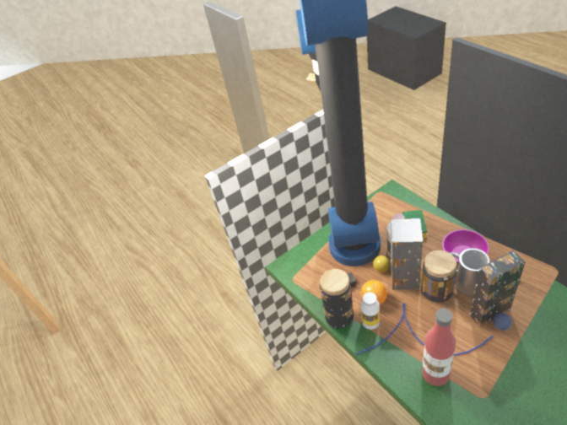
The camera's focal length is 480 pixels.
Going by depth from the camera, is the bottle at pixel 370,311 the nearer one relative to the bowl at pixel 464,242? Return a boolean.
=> True
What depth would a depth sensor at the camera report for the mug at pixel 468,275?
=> 110.4 centimeters
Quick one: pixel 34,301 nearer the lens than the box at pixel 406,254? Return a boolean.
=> False
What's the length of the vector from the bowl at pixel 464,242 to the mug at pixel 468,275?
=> 17.8 centimeters
